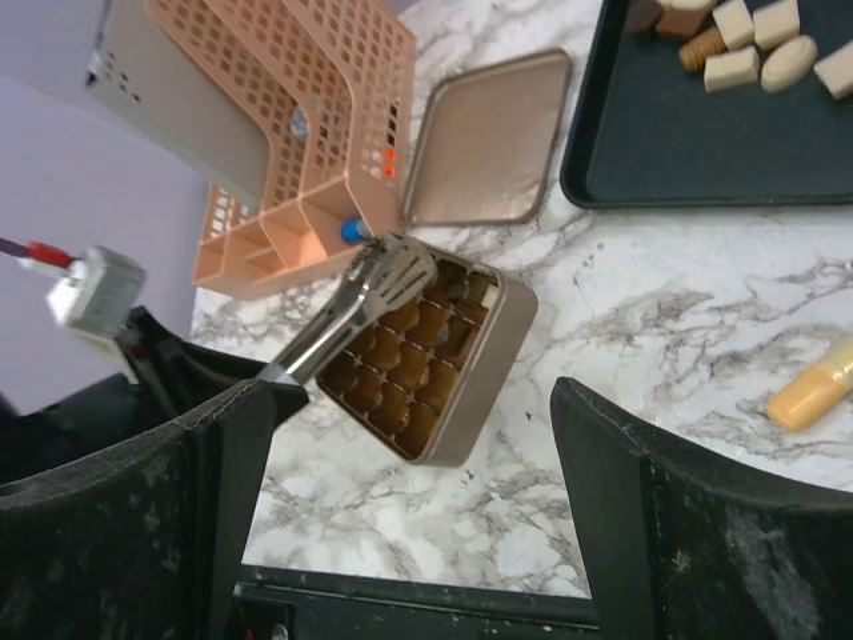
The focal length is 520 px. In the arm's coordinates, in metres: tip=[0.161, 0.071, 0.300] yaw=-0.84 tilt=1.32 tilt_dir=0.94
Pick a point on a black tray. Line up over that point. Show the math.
Black tray: pixel (653, 140)
Spot straight below the gripper: (695, 467)
Error right in the picture ~ 0.020 m (measured in the arm's xy plane; from this camera angle, the point appears left of the landing spot)
Error up in the picture ~ 0.265 m
Picture right, in the arm's axes = (cos(yaw), sin(yaw)) = (cos(-0.84), sin(-0.84)) = (0.667, -0.745)
Picture up, in the arm's axes = (-sin(yaw), cos(yaw)) = (0.745, 0.667)
Move = error right * picture right + error up * picture up = 0.020 * (0.667, -0.745) + 0.265 * (0.745, 0.667) = (0.211, 0.162) m
New position = tip + move = (0.161, 0.071) + (0.211, 0.162) = (0.372, 0.233) m
Length of the move = sqrt(0.211**2 + 0.162**2) = 0.266 m
Already lined up (within 0.02 m)? 0.266 >= 0.02, so no
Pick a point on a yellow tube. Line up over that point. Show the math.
Yellow tube: pixel (824, 383)
Spot straight below the gripper: (695, 467)
Error right in the picture ~ 0.086 m
Error up in the picture ~ 0.040 m
Picture right, in the arm's axes = (cos(yaw), sin(yaw)) = (cos(-0.84), sin(-0.84)) = (0.667, -0.745)
Picture up, in the arm's axes = (-sin(yaw), cos(yaw)) = (0.745, 0.667)
Move = error right * picture right + error up * picture up = 0.086 * (0.667, -0.745) + 0.040 * (0.745, 0.667) = (0.087, -0.037) m
New position = tip + move = (0.161, 0.071) + (0.087, -0.037) = (0.248, 0.034) m
Length of the move = sqrt(0.087**2 + (-0.037)**2) = 0.095 m
Already lined up (within 0.02 m)? 0.095 >= 0.02, so no
